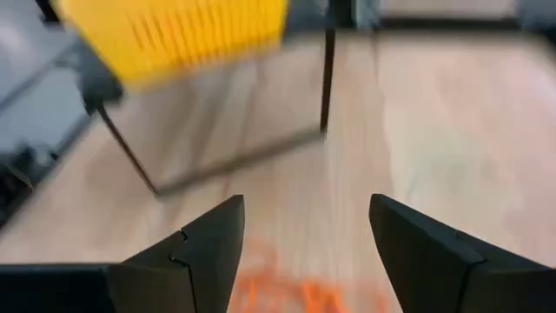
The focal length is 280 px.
Given the point at x=293, y=27 and the point at x=148, y=32, the farther one from the lens is the point at x=293, y=27.
The distance from the camera to the point at x=394, y=208 is 0.089 meters.
Of the two, the point at x=102, y=37 and the point at x=346, y=184, the one nearest the camera is the point at x=102, y=37.
Relative to the camera, the point at x=146, y=154 sits at a depth of 0.372 meters.
Measured from the camera, the point at x=92, y=116 is 0.430 meters away.
The distance separating the point at x=293, y=27 and the point at x=394, y=208 is roughly 0.214 meters.
